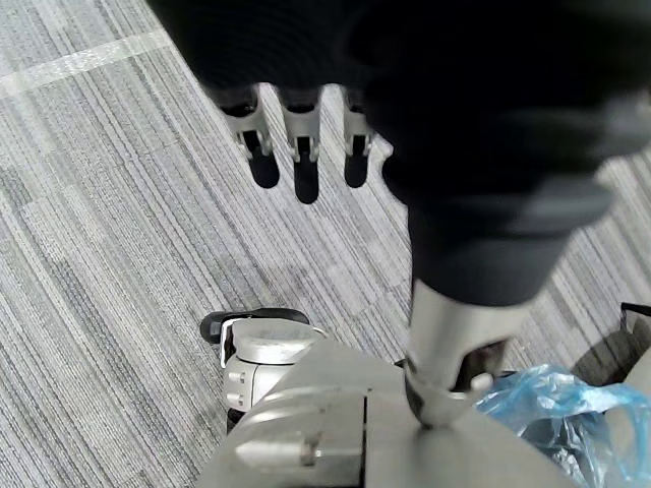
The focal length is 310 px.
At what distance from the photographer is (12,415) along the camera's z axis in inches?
17.18

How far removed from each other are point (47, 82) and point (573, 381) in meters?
0.893

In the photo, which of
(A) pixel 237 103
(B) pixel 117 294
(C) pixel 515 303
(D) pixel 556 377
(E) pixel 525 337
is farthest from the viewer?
(E) pixel 525 337

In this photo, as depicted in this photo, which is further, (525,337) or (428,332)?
(525,337)

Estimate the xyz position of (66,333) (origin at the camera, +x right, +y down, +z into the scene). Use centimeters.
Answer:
(-41.3, 12.4, 47.3)

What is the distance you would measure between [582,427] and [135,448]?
2.078ft

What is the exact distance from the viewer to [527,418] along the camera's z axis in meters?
0.335

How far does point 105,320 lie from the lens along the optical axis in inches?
19.17

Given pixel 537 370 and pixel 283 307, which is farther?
pixel 283 307

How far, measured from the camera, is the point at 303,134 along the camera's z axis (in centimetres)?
14.6

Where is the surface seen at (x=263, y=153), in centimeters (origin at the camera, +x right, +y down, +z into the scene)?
(-3.7, -5.2, 15.9)

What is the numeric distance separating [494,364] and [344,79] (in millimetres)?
70

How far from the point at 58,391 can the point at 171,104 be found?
20.12 inches

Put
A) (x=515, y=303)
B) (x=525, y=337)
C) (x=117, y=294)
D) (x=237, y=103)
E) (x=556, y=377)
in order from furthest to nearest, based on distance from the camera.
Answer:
(x=525, y=337)
(x=117, y=294)
(x=556, y=377)
(x=237, y=103)
(x=515, y=303)

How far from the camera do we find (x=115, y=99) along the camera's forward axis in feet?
1.806

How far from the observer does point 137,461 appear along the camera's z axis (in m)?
0.471

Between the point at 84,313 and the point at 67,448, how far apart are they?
0.646ft

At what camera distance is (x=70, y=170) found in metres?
0.511

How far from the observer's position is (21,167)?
0.492m

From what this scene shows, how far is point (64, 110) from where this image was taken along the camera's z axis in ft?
1.721

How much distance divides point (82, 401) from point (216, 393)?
0.190m

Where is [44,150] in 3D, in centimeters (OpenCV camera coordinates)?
(-48.0, -16.9, 50.5)

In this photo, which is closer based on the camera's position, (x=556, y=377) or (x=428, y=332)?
(x=428, y=332)
